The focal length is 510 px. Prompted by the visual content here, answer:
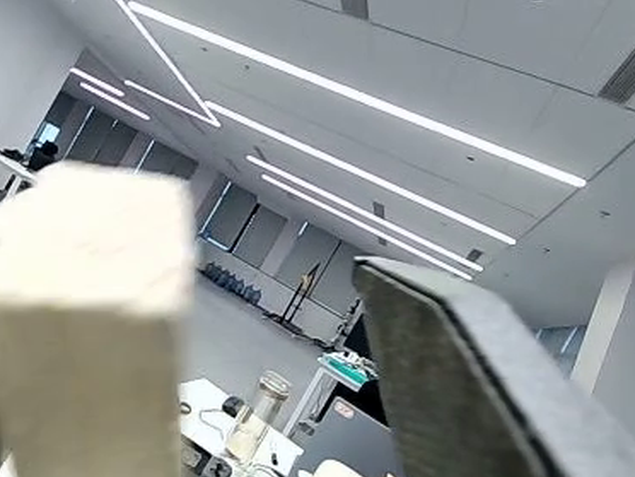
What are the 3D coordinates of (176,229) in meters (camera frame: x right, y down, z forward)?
(-0.018, -0.001, 0.065)

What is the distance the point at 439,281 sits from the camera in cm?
7.9

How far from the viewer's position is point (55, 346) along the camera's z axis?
0.175 feet

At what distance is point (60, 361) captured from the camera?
5.4 cm

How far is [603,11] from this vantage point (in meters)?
2.504

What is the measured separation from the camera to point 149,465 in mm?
65

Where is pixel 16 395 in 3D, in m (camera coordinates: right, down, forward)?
(-0.035, 0.019, 0.056)

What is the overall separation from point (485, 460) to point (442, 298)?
20 millimetres

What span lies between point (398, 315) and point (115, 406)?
1.75 inches

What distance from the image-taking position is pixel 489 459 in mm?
66

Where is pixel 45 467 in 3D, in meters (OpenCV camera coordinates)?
(-0.036, 0.030, 0.062)

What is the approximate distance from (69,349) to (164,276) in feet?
0.044

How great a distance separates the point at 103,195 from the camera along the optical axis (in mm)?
69

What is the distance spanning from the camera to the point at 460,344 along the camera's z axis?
6.9cm

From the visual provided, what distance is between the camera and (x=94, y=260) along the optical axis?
0.057m
